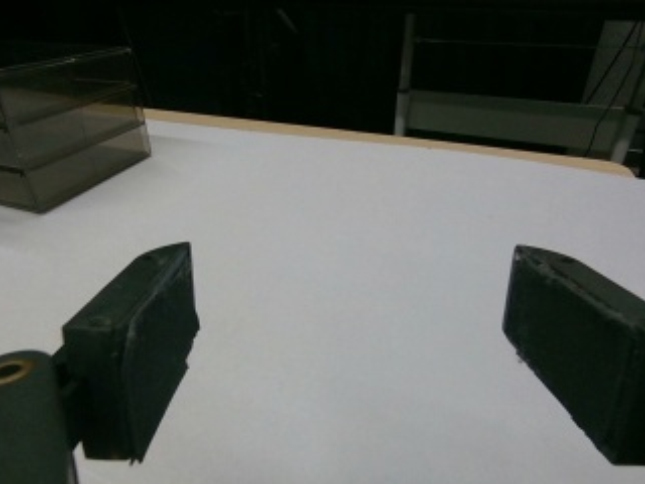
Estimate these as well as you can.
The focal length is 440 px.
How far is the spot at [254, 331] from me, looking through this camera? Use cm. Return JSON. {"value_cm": 22.2}
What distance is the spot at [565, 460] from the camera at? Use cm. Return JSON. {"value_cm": 16.6}
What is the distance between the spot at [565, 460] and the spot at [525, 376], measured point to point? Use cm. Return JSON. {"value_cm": 4.0}
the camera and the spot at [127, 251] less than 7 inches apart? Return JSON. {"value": false}
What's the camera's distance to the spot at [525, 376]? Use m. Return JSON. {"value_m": 0.200}
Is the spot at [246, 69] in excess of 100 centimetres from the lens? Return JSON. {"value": true}
